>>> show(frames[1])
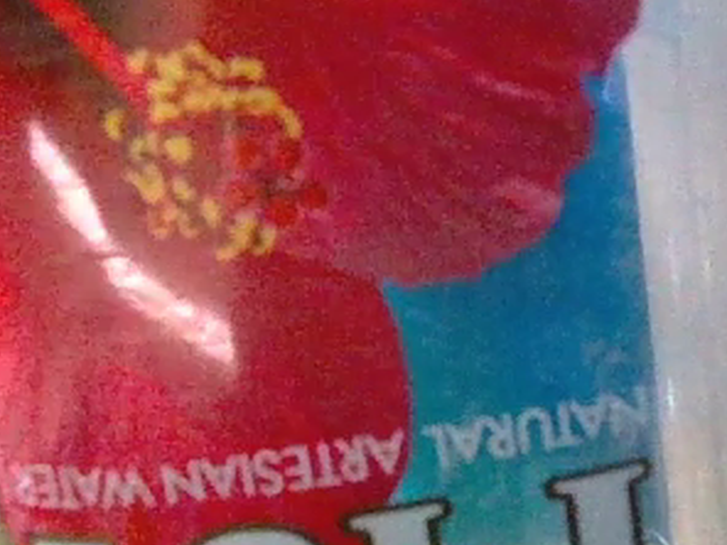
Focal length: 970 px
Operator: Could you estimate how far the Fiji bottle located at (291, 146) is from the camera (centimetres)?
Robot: about 4.3 cm
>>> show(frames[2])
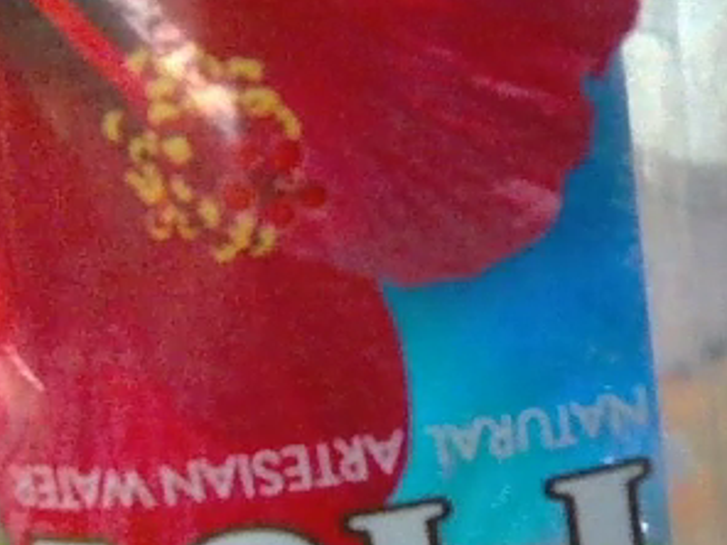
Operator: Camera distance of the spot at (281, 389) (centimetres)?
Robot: about 4.7 cm
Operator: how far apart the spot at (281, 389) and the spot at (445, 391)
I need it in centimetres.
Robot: about 0.8 cm
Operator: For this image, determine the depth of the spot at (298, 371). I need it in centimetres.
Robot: about 4.7 cm
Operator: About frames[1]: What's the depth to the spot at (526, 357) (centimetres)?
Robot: about 4.5 cm
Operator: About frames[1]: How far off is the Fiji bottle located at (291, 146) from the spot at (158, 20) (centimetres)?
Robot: about 0.8 cm
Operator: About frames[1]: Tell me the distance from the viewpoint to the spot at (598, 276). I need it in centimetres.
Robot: about 4.5 cm
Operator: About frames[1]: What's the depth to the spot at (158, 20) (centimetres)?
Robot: about 4.3 cm
